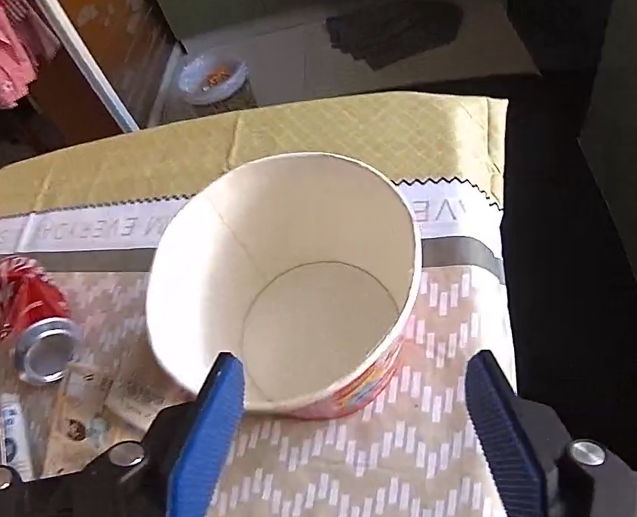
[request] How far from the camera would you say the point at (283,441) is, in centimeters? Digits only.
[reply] 29.4
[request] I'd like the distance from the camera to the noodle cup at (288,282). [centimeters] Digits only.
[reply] 31.3
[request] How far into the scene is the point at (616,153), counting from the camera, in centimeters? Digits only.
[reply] 85.5
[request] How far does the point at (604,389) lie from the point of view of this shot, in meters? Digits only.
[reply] 0.799
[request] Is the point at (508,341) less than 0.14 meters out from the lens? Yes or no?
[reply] no
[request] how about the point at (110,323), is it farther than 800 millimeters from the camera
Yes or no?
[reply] no
